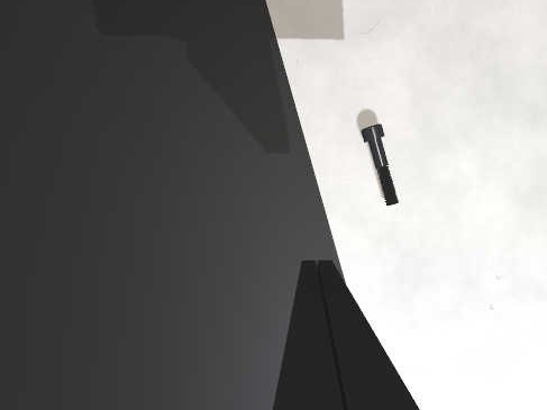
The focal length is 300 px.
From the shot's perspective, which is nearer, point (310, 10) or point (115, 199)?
point (310, 10)

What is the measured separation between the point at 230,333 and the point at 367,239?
0.359ft

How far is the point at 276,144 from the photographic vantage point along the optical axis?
0.625 feet

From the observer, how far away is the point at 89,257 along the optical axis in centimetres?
21.0

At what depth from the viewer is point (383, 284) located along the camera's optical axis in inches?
7.55

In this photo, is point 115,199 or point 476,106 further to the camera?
point 115,199

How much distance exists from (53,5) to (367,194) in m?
0.224

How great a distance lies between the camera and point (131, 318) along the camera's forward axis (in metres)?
0.212

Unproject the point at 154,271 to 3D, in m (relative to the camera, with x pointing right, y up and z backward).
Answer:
(-0.077, -0.043, -0.207)

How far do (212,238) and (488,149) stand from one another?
0.593ft

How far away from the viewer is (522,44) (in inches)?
6.66

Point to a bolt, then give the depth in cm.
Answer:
[380,161], 17.5 cm

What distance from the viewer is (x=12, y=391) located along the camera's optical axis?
0.226 m

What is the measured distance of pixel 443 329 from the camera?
0.191m

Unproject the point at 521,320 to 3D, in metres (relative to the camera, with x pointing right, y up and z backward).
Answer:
(0.161, -0.075, -0.185)

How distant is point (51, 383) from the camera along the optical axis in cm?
22.2

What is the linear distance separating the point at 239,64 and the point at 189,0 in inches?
1.88
